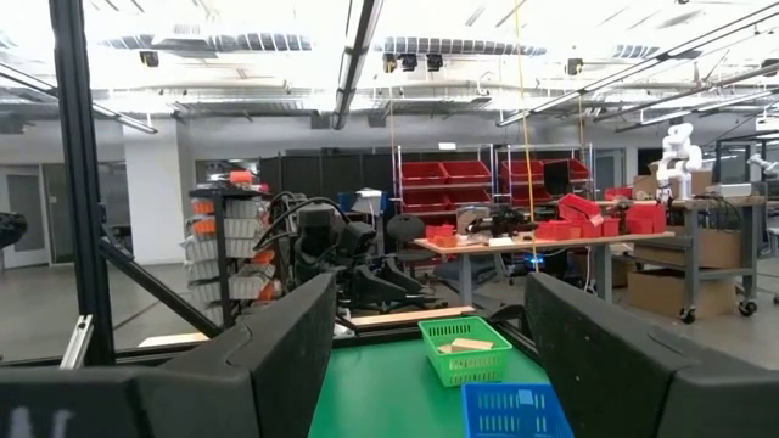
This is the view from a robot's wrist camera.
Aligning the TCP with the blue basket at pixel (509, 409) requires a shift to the right.
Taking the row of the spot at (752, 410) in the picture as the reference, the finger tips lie above it.
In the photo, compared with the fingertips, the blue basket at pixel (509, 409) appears lower.
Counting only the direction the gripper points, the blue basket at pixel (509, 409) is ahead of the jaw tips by 9.7 in.
